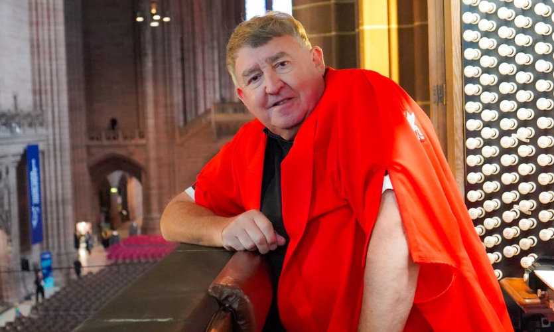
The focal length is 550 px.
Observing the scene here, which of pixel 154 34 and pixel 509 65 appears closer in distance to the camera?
pixel 509 65

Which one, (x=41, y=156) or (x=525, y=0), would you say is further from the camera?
(x=41, y=156)

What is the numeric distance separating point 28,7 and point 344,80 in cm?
1339

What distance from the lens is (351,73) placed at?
1.07 metres

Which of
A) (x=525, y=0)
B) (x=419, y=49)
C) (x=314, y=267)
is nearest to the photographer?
(x=314, y=267)

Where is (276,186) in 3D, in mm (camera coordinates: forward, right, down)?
(1249, -2, 47)

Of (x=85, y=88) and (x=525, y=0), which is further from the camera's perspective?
(x=85, y=88)

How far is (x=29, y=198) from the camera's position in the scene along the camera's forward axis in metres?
12.2

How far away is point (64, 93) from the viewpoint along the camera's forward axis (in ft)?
42.5

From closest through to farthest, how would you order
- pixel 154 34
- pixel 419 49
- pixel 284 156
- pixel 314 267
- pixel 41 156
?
pixel 314 267
pixel 284 156
pixel 419 49
pixel 41 156
pixel 154 34

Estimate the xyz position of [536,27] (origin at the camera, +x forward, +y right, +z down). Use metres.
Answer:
(1.56, 0.73, -0.39)

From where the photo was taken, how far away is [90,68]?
52.1 feet

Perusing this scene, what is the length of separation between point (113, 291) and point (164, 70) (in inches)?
303

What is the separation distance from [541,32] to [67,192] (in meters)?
12.8

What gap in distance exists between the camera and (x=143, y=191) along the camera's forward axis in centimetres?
1550

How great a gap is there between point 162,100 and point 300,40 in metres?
14.6

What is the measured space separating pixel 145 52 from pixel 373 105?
15.0 meters

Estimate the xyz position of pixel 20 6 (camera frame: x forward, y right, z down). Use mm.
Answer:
(12398, -5757, -3587)

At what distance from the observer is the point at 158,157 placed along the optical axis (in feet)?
49.8

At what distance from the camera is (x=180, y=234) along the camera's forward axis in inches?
52.7

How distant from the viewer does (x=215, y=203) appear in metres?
1.40

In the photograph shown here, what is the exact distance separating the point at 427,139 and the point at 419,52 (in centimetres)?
118

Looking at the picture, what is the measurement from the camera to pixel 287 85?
117 cm
